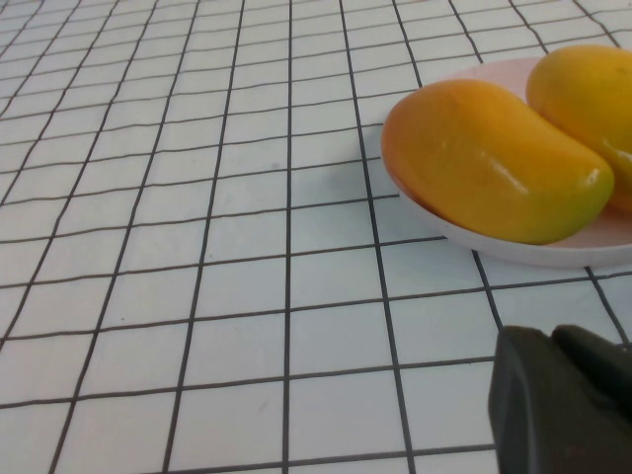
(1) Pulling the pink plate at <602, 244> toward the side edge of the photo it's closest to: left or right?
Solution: right
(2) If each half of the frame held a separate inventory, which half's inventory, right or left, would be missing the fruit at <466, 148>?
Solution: left
